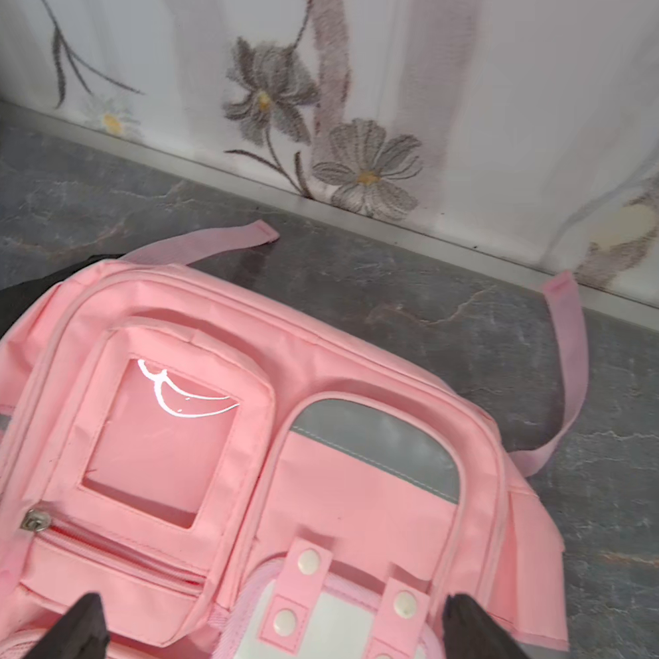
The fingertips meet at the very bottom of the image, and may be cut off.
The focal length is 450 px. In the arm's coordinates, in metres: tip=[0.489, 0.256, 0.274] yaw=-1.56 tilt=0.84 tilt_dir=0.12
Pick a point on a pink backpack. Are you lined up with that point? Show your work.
Pink backpack: at (194, 458)
Spot straight below the gripper: (303, 582)
Offset right in the picture ≈ -0.062 m
Offset up in the picture ≈ 0.061 m
Picture right, in the arm's axes = (cos(yaw), sin(yaw)) = (cos(-1.56), sin(-1.56)) = (0.011, -1.000)
Picture up, in the arm's axes = (-sin(yaw), cos(yaw)) = (1.000, 0.011)
Move = offset right × picture right + offset up × picture up = -0.062 × (0.011, -1.000) + 0.061 × (1.000, 0.011) = (0.060, 0.063) m
New position = tip + move = (0.489, 0.256) + (0.060, 0.063) = (0.549, 0.319) m
Distance to move = √(0.060² + 0.063²) = 0.087 m
Lined up (within 0.02 m)? 0.087 ≥ 0.02, so no
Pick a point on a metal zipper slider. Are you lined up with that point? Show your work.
Metal zipper slider: at (35, 521)
Spot straight below the gripper: (303, 582)
Offset right in the picture ≈ -0.145 m
Offset up in the picture ≈ 0.027 m
Picture right, in the arm's axes = (cos(yaw), sin(yaw)) = (cos(-1.56), sin(-1.56)) = (0.011, -1.000)
Picture up, in the arm's axes = (-sin(yaw), cos(yaw)) = (1.000, 0.011)
Move = offset right × picture right + offset up × picture up = -0.145 × (0.011, -1.000) + 0.027 × (1.000, 0.011) = (0.025, 0.145) m
New position = tip + move = (0.489, 0.256) + (0.025, 0.145) = (0.514, 0.401) m
Distance to move = √(0.025² + 0.145²) = 0.147 m
Lined up (within 0.02 m)? 0.147 ≥ 0.02, so no
